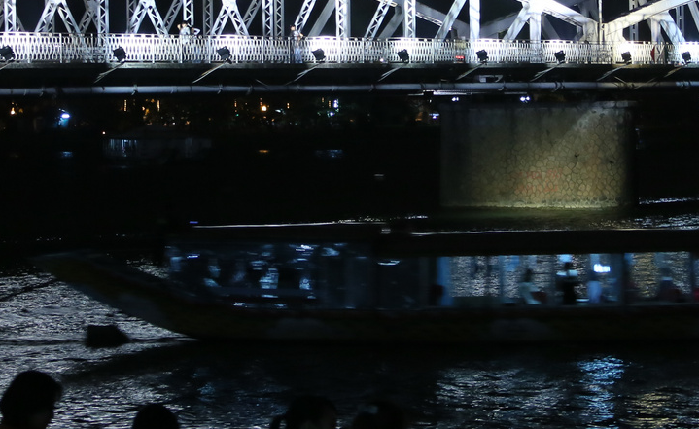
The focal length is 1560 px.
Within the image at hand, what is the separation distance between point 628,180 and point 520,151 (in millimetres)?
4316

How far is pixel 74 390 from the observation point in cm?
2307

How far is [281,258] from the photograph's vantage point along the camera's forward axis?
26.4 metres

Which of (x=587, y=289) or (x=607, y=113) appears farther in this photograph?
(x=607, y=113)

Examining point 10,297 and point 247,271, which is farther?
point 10,297

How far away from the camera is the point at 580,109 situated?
59.0m

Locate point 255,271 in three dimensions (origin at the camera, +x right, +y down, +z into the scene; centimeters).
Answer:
(-158, 96, 2646)

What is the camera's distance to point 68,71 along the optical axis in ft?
244

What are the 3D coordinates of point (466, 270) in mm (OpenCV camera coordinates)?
(1934, 933, 25713)

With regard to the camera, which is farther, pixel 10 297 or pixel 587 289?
pixel 10 297

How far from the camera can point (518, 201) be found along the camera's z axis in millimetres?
58429

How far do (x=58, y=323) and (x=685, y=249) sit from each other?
12.3 metres

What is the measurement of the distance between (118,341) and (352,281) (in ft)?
14.4

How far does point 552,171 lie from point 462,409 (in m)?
38.5

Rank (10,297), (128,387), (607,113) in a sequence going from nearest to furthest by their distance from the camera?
1. (128,387)
2. (10,297)
3. (607,113)

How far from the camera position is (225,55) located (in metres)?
78.4

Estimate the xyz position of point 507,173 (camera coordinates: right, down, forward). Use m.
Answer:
(6.01, -1.54, 58.66)

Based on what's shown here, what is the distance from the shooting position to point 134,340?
27.8 metres

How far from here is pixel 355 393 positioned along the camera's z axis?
22167mm

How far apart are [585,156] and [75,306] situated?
29922 millimetres

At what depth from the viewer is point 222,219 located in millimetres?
63591

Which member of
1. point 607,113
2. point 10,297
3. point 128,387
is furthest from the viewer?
point 607,113

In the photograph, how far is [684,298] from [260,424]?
8443 millimetres
